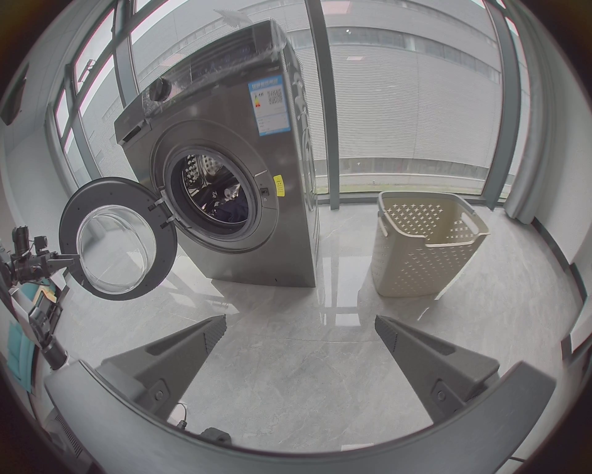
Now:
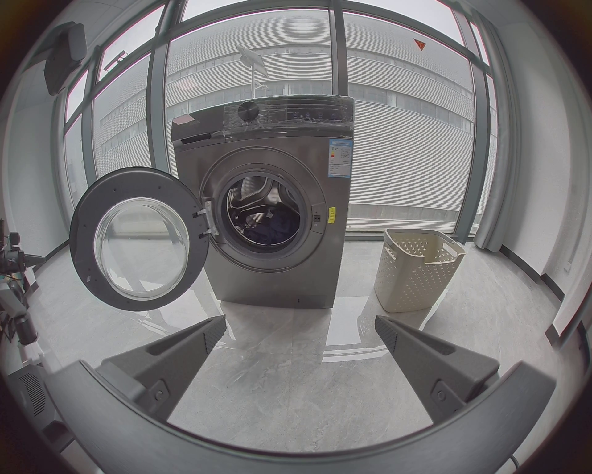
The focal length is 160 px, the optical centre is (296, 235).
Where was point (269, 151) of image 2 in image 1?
[189, 124]
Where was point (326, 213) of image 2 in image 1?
[273, 184]
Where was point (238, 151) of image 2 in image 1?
[165, 134]
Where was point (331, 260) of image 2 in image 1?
[297, 239]
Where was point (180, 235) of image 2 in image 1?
[142, 229]
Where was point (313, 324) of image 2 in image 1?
[292, 305]
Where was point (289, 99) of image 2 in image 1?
[192, 57]
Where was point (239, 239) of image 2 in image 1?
[204, 220]
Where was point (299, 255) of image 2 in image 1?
[259, 234]
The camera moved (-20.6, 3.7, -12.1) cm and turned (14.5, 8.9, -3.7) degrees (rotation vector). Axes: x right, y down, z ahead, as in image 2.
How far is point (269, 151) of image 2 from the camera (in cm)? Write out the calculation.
In image 1: (189, 124)
Lens distortion: too large to triangulate
Estimated depth ≈ 42.5 cm
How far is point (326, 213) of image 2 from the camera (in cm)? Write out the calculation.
In image 1: (273, 184)
Lens distortion: small
Corrected for the turn = (273, 184) rotated by (-14.5, -8.9, 3.7) degrees = (251, 223)
Parallax in x = 251 - 326 = -75 px
Pixels from centre = 251 - 296 = -45 px
Depth = (focal length * move right - pixels from centre * move ahead) / parallax = (160 * (-20.6) - (-45) * (-12.1)) / (-75) = (-3296 - 544.5) / (-75) = -3840.5 / (-75) = 51.2 cm
